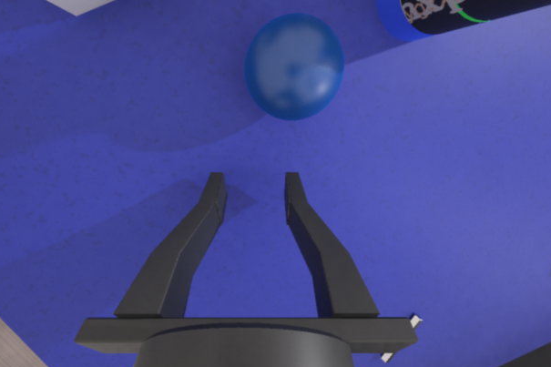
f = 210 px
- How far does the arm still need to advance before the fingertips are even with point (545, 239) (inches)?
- 1.2 in
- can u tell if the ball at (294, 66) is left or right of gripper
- right
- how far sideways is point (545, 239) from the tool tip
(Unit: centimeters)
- 28.6 cm right
